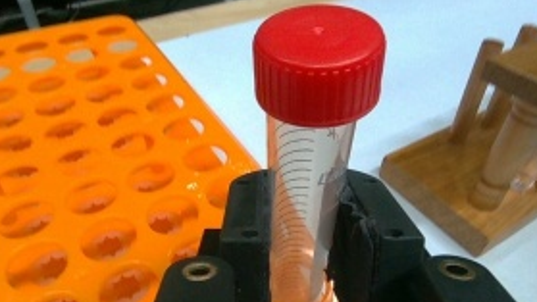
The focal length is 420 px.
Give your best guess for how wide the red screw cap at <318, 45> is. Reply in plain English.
Something like 19 millimetres.
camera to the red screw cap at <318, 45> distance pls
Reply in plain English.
About 62 millimetres.
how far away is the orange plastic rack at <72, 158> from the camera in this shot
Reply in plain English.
Its depth is about 169 millimetres.
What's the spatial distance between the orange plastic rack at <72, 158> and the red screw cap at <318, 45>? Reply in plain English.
I get 137 millimetres.
